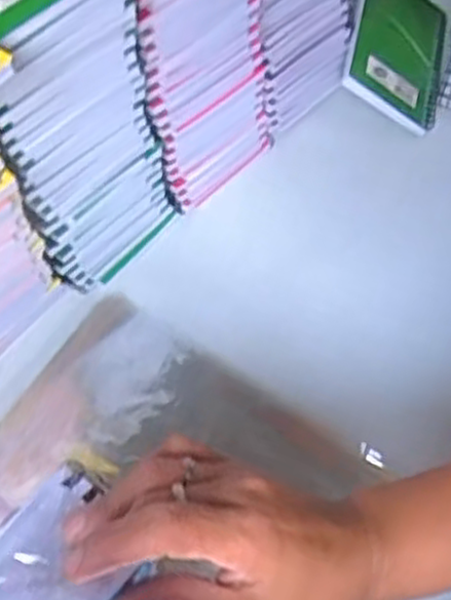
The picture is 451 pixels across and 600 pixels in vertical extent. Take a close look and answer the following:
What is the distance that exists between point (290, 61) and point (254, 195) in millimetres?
97

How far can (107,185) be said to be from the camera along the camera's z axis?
18.55 inches

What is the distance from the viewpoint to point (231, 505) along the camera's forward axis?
0.953ft

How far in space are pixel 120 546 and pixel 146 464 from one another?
0.152 feet

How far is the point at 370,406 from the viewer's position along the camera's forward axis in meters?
0.487

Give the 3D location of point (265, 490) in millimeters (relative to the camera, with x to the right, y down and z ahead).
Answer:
(16, 76, 303)

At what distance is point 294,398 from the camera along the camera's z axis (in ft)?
1.600

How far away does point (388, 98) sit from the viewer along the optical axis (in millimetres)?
581

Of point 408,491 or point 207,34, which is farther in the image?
point 207,34

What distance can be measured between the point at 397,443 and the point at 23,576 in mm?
252

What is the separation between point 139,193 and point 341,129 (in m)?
0.189

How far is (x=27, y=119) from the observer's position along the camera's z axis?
14.86 inches

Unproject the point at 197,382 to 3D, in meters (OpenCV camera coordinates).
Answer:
(-0.018, 0.053, 0.493)

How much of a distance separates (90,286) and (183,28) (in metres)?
0.180

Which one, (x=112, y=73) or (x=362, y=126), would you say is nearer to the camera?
(x=112, y=73)

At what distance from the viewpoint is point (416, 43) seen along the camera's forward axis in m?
0.629

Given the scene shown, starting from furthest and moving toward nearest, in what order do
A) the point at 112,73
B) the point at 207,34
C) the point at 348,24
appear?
the point at 348,24 → the point at 207,34 → the point at 112,73

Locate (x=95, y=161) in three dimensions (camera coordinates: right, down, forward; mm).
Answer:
(-76, -81, 445)

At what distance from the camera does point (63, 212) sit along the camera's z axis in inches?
17.80

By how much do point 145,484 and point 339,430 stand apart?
206 millimetres

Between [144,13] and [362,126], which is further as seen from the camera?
[362,126]

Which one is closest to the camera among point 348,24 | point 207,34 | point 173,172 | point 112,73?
point 112,73

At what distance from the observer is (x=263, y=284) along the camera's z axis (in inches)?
21.19
